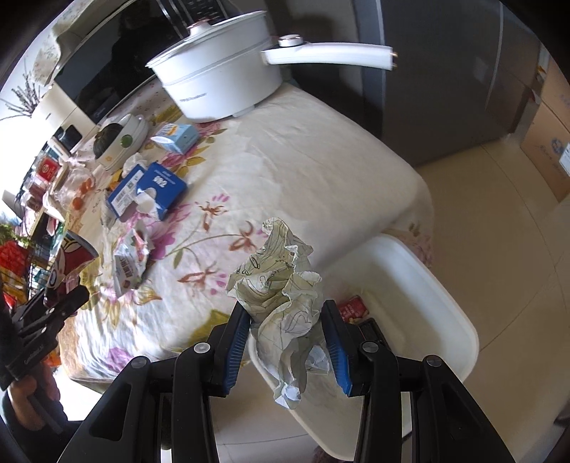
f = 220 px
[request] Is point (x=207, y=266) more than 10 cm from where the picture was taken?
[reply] yes
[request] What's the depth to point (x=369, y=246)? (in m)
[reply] It's roughly 0.24 m from the lens.
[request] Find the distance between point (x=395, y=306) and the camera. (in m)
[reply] Estimated at 0.37 m.
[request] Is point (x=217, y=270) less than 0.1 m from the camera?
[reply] no
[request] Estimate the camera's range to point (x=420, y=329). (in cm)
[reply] 30 cm.
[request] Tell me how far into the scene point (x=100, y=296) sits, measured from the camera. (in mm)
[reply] Maybe 272 mm.
